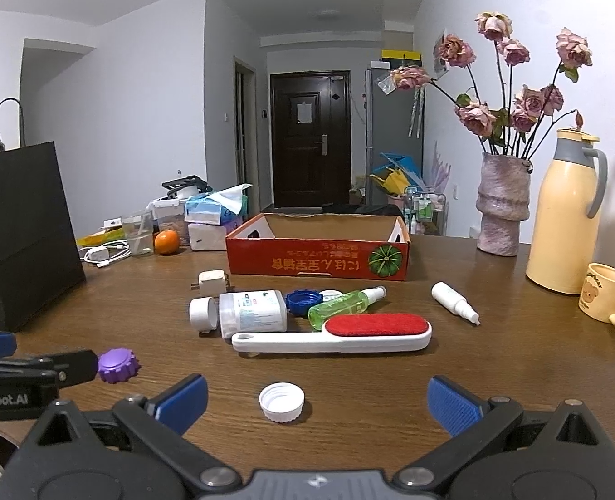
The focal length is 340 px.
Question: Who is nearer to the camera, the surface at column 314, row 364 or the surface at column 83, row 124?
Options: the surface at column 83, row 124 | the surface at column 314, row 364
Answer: the surface at column 314, row 364

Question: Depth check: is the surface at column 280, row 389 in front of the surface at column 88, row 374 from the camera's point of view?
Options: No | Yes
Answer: No

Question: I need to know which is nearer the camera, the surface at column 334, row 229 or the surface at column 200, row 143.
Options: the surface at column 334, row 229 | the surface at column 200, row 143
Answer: the surface at column 334, row 229

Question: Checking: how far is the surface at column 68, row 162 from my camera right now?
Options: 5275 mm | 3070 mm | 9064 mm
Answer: 3070 mm

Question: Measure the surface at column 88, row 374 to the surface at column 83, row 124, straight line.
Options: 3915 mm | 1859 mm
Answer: 3915 mm

